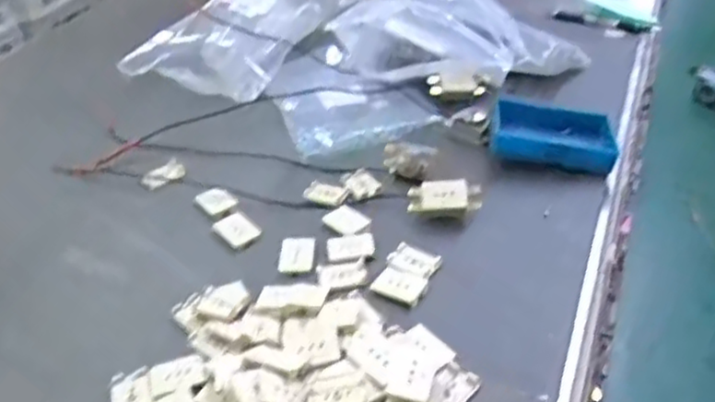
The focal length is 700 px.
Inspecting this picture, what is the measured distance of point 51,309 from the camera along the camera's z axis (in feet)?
1.804

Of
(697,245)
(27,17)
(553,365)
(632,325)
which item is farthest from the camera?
(27,17)

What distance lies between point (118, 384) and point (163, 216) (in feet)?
0.596

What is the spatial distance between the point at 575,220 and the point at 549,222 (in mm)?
21

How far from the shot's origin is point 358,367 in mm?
444

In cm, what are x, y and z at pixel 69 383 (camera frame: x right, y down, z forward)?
(-20.2, 12.7, 48.8)

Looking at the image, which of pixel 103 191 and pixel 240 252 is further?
pixel 103 191

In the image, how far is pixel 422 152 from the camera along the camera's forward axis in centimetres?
63.3

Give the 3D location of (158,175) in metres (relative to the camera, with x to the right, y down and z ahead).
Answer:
(-0.188, -0.024, 0.659)

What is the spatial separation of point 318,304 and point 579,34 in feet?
1.835

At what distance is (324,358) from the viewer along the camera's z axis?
461 mm

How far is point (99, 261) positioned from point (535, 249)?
364 mm

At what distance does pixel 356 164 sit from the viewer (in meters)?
0.663

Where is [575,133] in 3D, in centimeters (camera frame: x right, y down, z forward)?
(20.0, -6.2, 64.0)

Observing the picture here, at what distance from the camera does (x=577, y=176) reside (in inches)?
24.93

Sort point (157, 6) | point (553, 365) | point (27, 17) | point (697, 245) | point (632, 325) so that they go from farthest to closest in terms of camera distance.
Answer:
point (27, 17) → point (157, 6) → point (697, 245) → point (632, 325) → point (553, 365)

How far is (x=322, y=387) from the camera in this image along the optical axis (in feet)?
1.432

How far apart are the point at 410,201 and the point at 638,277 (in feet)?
0.665

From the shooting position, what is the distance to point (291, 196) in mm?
632

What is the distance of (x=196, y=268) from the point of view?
57.0 cm

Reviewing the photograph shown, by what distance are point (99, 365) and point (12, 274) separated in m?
0.150

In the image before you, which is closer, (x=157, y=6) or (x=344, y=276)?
(x=344, y=276)

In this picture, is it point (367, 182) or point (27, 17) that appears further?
point (27, 17)
